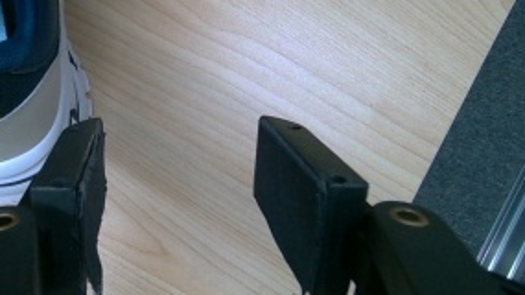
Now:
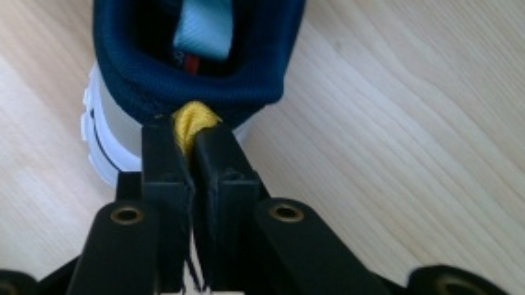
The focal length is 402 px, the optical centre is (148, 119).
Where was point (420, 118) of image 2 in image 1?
[237, 67]
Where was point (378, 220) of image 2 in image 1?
[224, 171]
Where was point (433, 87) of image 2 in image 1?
[241, 37]
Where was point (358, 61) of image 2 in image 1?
[165, 31]
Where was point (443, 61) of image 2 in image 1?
[242, 12]
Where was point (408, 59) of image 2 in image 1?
[210, 18]
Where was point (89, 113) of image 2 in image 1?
out of view
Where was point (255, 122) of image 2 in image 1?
[80, 110]
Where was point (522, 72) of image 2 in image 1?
[314, 4]
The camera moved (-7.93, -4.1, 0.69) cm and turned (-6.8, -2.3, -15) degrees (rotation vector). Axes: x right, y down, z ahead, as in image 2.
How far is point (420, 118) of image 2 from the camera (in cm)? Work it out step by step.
Match in image 1: (237, 67)
Lens distortion: small
Without the rotation = (237, 67) rotated by (6.8, 2.3, 15) degrees = (273, 45)
Parallax in x = 273 - 420 = -147 px
Pixels from centre = 273 - 148 = 125 px
Depth = (focal length × move right - pixels from centre × move ahead) / parallax = (402 × (-7.93) - 125 × 0.69) / (-147) = (-3187.86 - 86.25) / (-147) = -3274.11 / (-147) = 22.3 cm
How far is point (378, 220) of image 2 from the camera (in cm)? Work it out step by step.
Match in image 1: (224, 171)
Lens distortion: small
Without the rotation = (224, 171) rotated by (6.8, 2.3, 15) degrees = (230, 144)
Parallax in x = 230 - 378 = -148 px
Pixels from centre = 230 - 148 = 82 px
Depth = (focal length × move right - pixels from centre × move ahead) / parallax = (402 × (-7.93) - 82 × 0.69) / (-148) = (-3187.86 - 56.58) / (-148) = -3244.44 / (-148) = 21.9 cm
